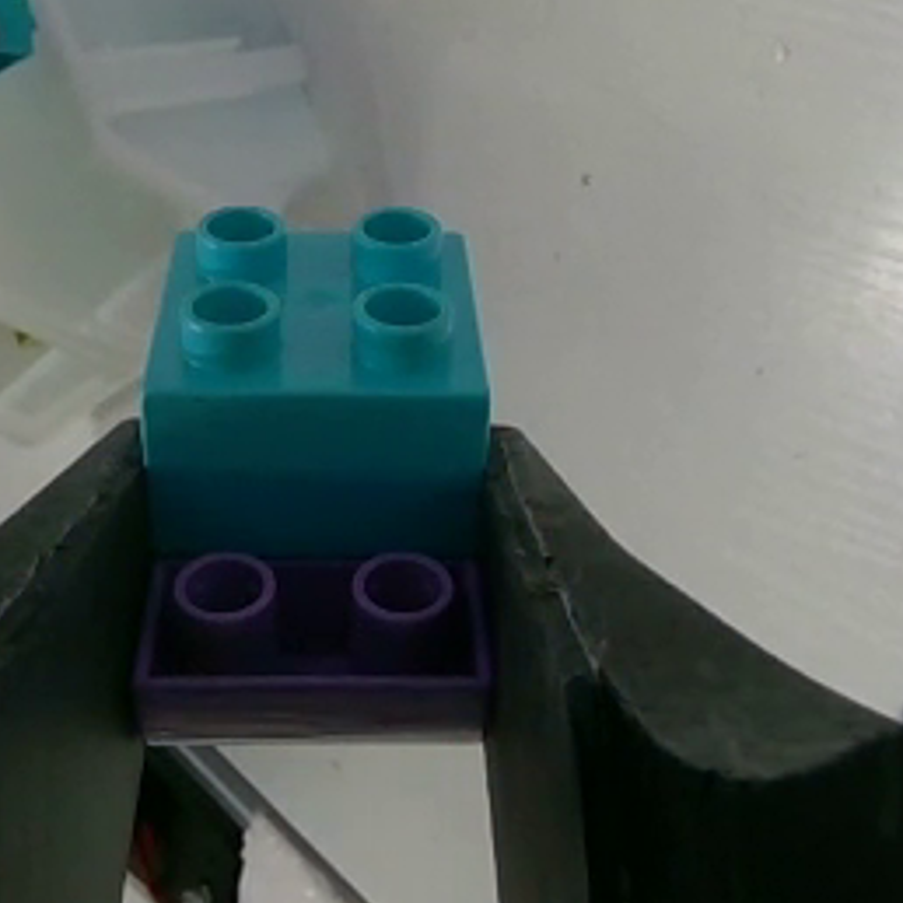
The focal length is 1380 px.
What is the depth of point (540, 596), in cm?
9.5
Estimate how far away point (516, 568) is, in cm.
10.3
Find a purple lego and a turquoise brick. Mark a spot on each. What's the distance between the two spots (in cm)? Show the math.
Purple lego: at (260, 649), depth ≈ 12.0 cm
Turquoise brick: at (316, 397), depth ≈ 12.2 cm
Offset across the image ≈ 2.2 cm
Depth offset = 12.2 - 12.0 = 0.2 cm
Straight-line distance = √(offset across the image² + depth offset²) = √(2.2² + 0.2²) = 2.2 cm
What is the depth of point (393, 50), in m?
0.374
